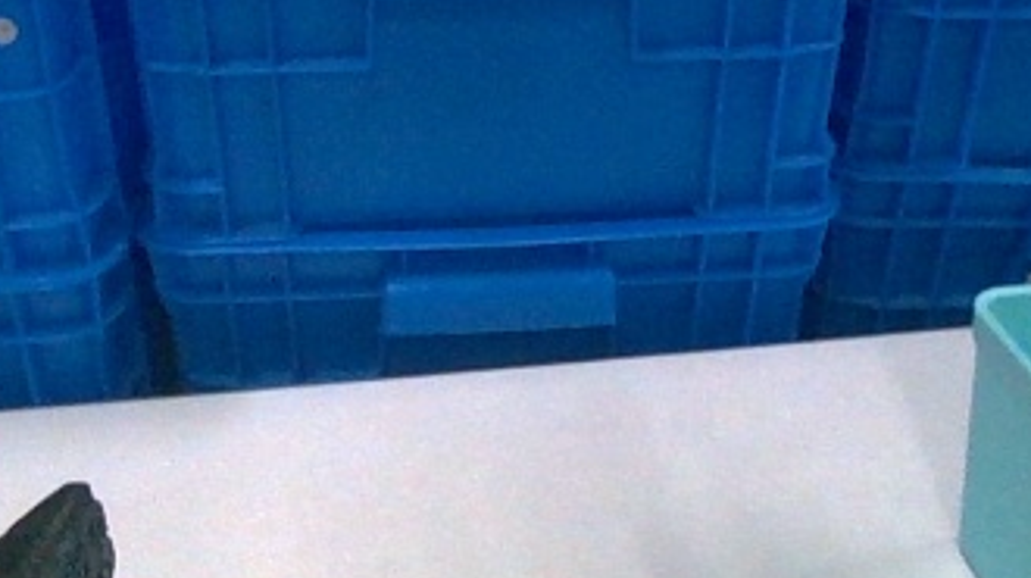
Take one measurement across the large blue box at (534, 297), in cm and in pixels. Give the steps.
Real size ~ 29.0 cm
Opposite edges: (173, 316), (803, 283)
Size in pixels = sqrt((803 - 173)**2 + (316 - 283)**2) = 631 px
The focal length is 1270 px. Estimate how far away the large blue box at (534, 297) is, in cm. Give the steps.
Depth = focal length * real size / size in pixels = 1270 * 29.0 / 631 = 58.4 cm
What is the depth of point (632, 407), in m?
0.533
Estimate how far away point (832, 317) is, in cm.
65.8
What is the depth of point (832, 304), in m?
0.655
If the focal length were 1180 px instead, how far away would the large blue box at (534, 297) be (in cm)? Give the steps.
Depth = focal length * real size / size in pixels = 1180 * 29.0 / 631 = 54.2 cm
